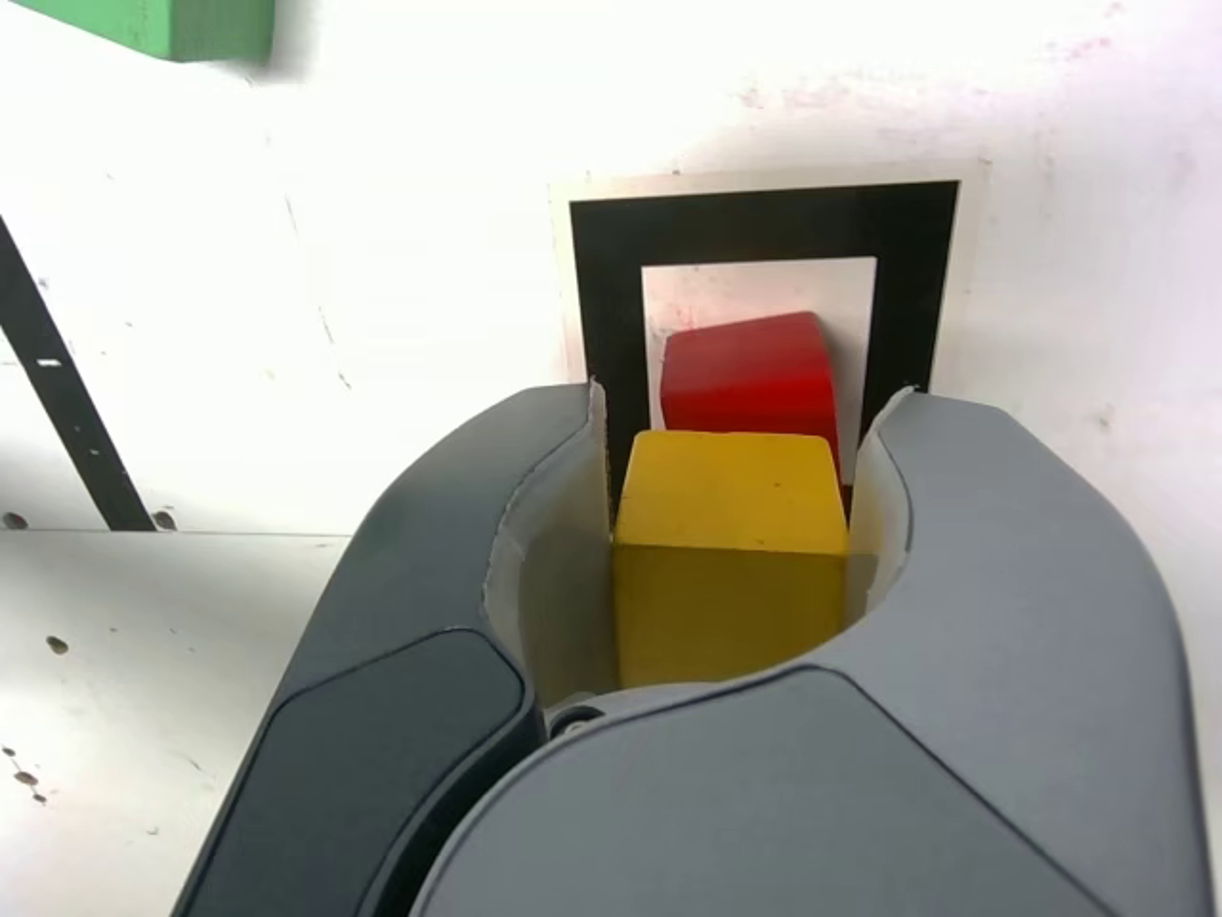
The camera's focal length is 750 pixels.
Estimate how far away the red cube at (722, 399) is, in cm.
17.1
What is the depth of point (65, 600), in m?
0.304
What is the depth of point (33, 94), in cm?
20.0
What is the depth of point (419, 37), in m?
0.180
